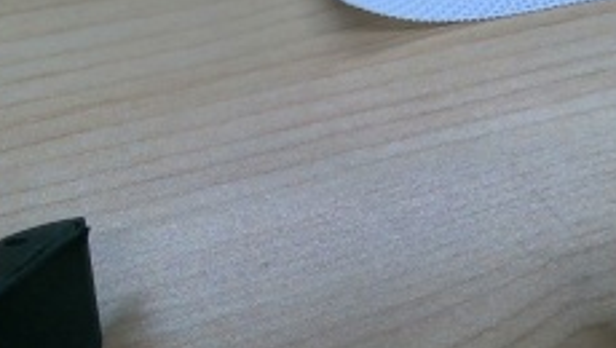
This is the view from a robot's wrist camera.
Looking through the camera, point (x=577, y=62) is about 12.7 centimeters away.
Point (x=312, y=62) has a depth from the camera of 12.7 centimeters.
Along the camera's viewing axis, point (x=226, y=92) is 12.3 centimeters out.
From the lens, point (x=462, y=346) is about 9.7 centimeters away.
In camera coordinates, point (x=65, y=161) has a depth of 11.5 centimeters.
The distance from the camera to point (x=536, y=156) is 11.5 centimeters.
